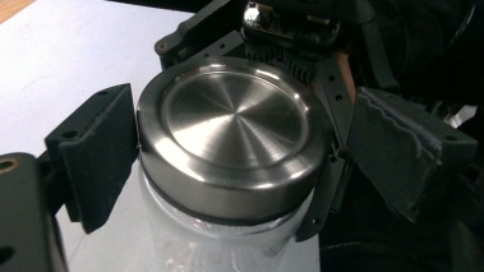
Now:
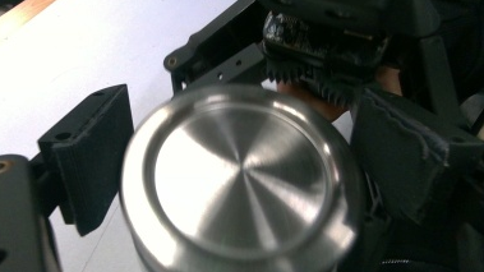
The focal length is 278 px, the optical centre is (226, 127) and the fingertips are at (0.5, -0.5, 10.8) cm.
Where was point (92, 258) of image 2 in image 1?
[75, 256]
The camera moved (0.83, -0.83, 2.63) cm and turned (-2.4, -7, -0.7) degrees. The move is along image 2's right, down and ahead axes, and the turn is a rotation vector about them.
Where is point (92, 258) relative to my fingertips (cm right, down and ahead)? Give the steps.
Same point in image 1: (75, 256)
Lens distortion: small
Corrected for the turn = (75, 256) rotated by (2.4, 7, 0.7) degrees = (117, 234)
Shift in x = 117 − 92 = 25 px
Pixels from centre = 117 − 226 = -109 px
Depth = (focal length × move right − pixels from centre × move ahead) ÷ shift = (278 × 0.83 − (-109) × 2.63) ÷ 25 = (230.74 − (-286.67)) ÷ 25 = 517.41 ÷ 25 = 20.7 cm
Right of the camera = (x − centre x) × depth ÷ focal length = (92 − 226) × 20.7 ÷ 278 = -10.0 cm
Down from the camera = (y − centre y) × depth ÷ focal length = (258 − 127) × 20.7 ÷ 278 = 9.8 cm
Offset = (right, down, depth) − fingertips = (-10.0, 9.8, 20.7) − (0.5, -0.5, 10.8) = (-10.5, 10.3, 9.9) cm
Would closing now pinch that exact spot? no
